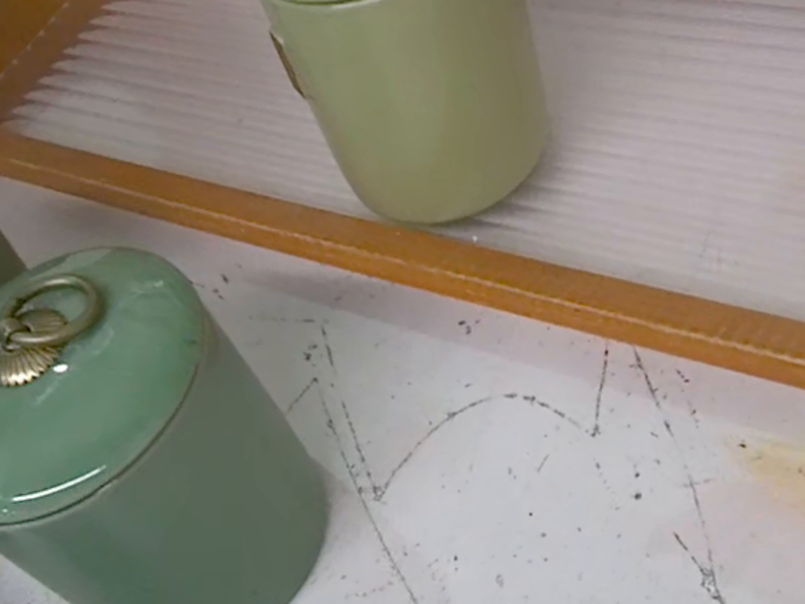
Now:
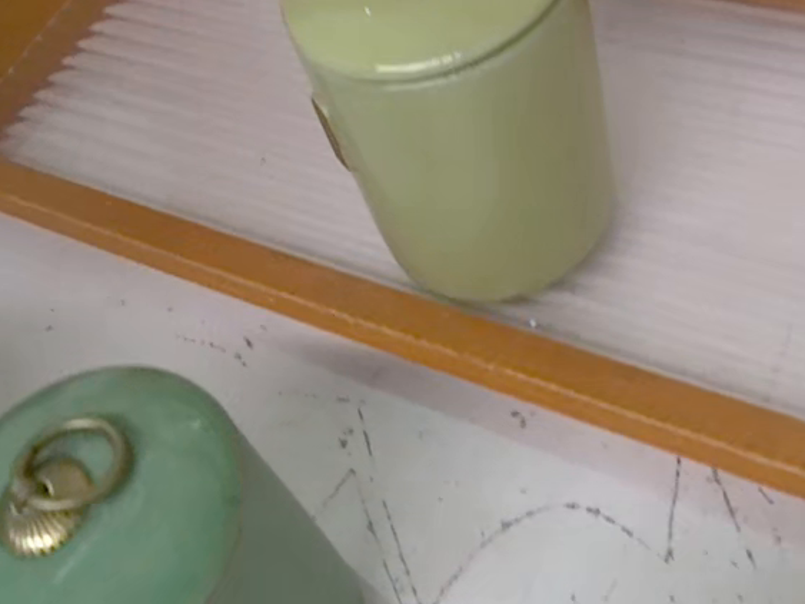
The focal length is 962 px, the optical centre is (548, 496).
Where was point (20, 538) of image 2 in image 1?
[5, 374]
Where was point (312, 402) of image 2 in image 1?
[280, 324]
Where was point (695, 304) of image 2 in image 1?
[622, 219]
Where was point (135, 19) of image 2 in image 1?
[128, 14]
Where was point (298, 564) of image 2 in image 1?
[253, 419]
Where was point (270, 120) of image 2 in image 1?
[247, 90]
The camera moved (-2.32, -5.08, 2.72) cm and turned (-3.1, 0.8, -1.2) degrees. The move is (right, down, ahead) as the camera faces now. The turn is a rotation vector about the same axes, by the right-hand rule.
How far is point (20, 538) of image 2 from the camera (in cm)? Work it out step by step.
Same point in image 1: (5, 374)
Lens distortion: small, but non-square pixels can throw off triangulation
Depth ≈ 20.0 cm
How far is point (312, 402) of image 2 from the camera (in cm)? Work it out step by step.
Same point in image 1: (280, 324)
Lens distortion: small, but non-square pixels can throw off triangulation
Depth ≈ 32.2 cm
